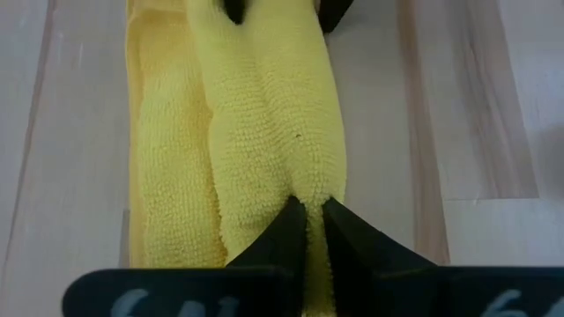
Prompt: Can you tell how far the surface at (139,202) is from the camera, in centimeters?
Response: Roughly 11.6 cm.

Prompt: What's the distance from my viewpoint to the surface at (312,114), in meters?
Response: That's 0.113 m.

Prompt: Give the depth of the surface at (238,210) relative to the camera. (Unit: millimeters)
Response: 108 mm.

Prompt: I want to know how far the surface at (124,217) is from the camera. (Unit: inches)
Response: About 4.8 in.

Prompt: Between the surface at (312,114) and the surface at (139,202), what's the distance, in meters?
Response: 0.078 m or so.

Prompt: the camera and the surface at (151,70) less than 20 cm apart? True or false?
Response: true

